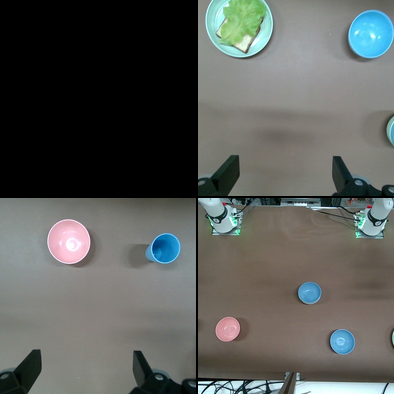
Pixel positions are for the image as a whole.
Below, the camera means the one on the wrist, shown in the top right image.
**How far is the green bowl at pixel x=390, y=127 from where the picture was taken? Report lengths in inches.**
19.9

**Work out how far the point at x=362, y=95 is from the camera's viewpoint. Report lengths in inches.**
20.7

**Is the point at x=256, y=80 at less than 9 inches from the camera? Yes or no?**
no

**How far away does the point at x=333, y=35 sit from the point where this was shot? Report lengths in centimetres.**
50.4

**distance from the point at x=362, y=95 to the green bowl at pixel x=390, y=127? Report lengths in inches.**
5.3

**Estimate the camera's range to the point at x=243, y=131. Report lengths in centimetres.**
53.4

